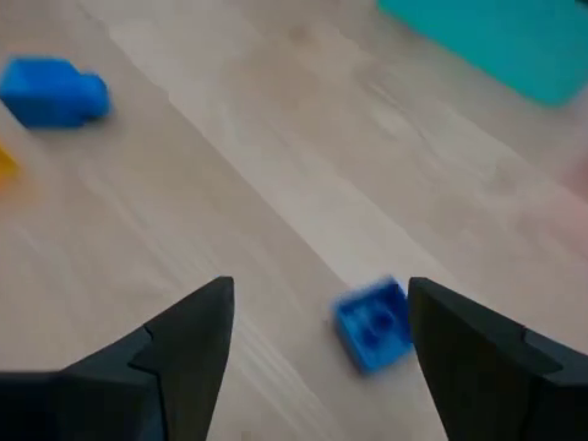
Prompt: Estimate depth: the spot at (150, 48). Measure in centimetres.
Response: approximately 30.1 centimetres

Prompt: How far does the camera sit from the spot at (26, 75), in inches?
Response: approximately 9.5 inches

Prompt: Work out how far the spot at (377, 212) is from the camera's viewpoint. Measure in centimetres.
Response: approximately 22.8 centimetres

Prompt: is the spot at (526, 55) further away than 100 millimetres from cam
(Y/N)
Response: Y

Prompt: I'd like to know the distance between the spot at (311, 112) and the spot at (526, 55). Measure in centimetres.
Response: approximately 13.9 centimetres

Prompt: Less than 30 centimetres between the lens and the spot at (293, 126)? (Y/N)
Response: Y

